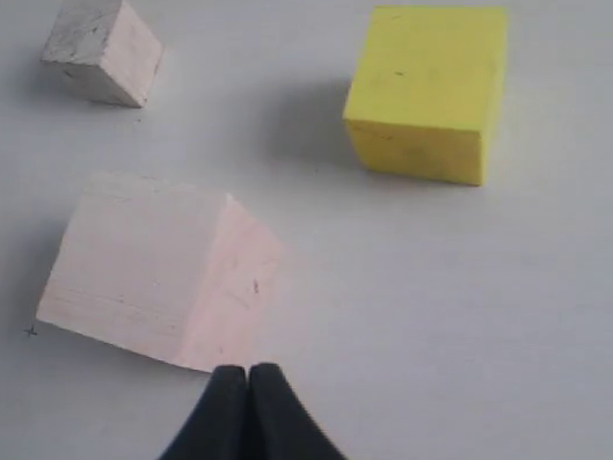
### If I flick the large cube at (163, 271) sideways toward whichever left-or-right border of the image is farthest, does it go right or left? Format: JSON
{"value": "right"}

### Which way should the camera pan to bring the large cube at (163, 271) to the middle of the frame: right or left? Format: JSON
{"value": "left"}

